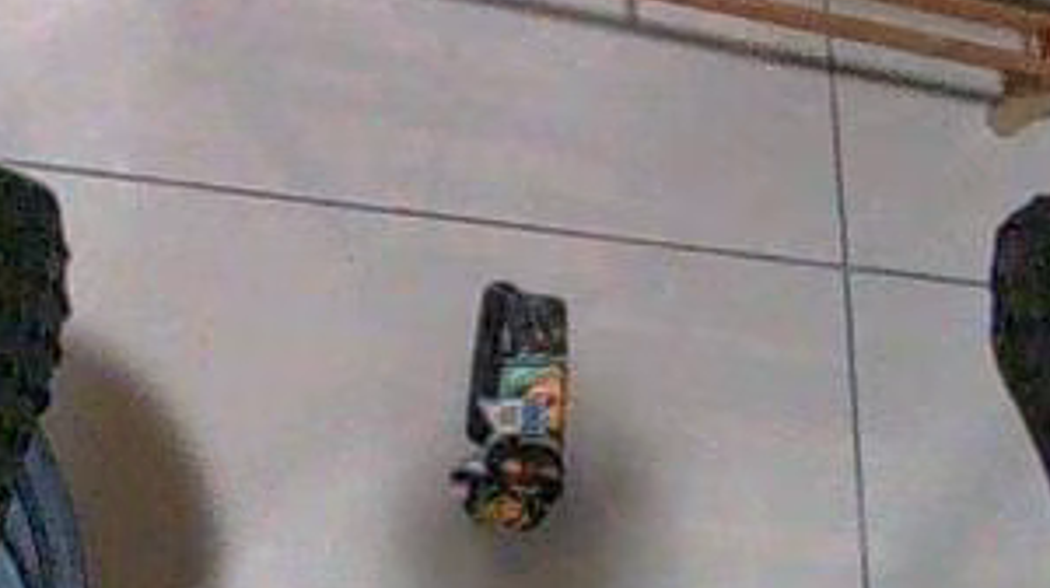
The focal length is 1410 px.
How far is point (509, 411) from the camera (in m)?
0.687
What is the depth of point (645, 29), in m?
0.820
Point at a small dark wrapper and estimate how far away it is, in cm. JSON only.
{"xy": [519, 372], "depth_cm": 69.8}
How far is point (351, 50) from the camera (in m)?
0.781
